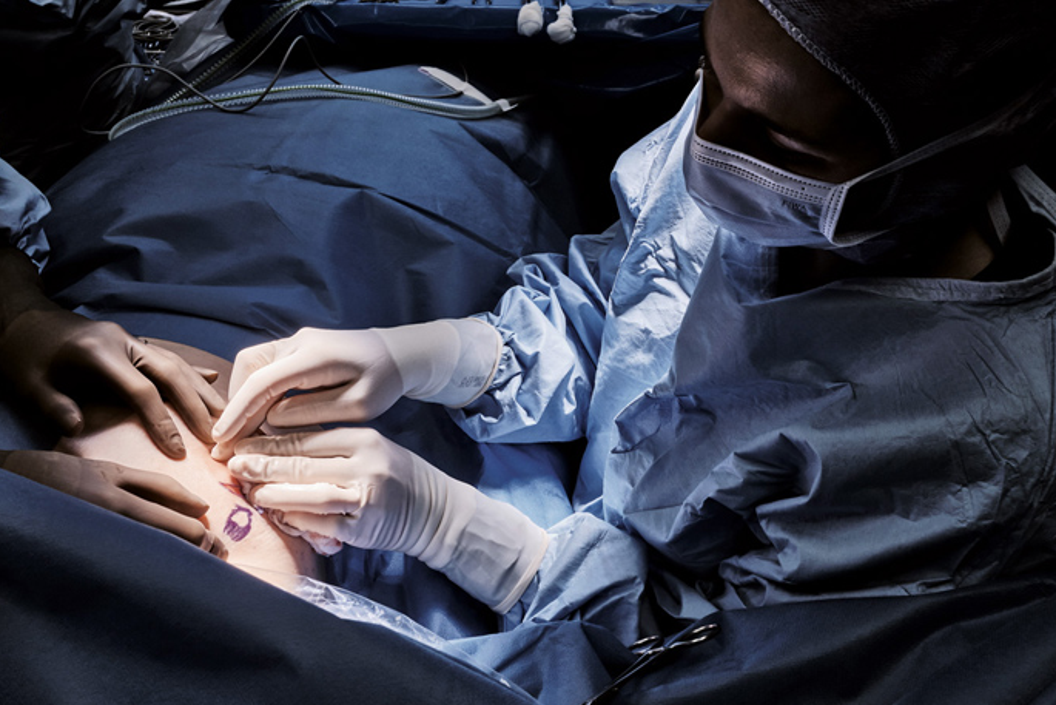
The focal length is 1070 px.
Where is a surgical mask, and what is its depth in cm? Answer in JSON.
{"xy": [766, 198], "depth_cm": 73.5}
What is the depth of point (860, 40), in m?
0.646
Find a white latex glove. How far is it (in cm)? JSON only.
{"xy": [392, 508], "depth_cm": 84.6}
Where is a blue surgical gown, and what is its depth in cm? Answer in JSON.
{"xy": [807, 417], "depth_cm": 75.1}
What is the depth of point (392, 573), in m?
0.916
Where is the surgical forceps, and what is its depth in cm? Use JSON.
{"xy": [640, 665], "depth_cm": 72.7}
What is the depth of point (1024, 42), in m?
0.625
